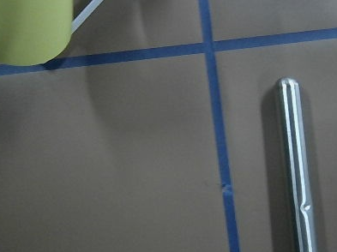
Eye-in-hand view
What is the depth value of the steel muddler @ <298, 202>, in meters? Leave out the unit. 0.347
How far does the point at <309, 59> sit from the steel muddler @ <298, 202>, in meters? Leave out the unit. 0.133
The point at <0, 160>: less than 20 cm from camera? no
